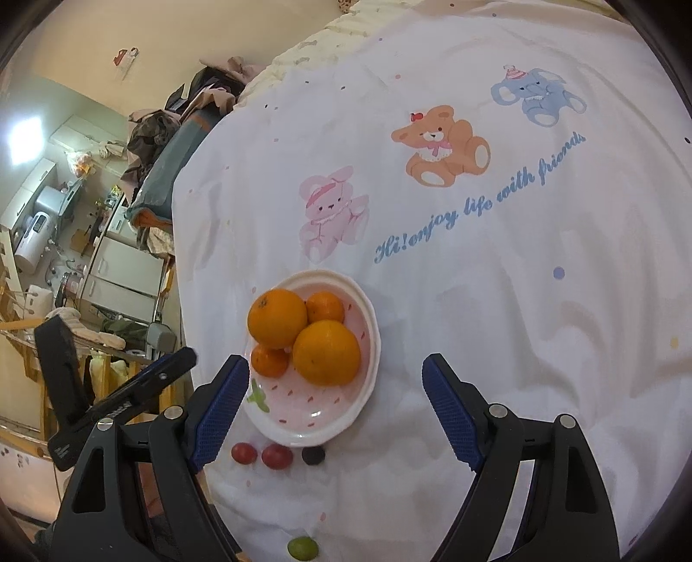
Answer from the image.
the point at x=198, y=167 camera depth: 0.544m
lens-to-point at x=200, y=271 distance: 0.449m
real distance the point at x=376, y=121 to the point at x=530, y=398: 0.397m
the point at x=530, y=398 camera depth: 0.147m
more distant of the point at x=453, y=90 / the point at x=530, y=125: The point at x=453, y=90
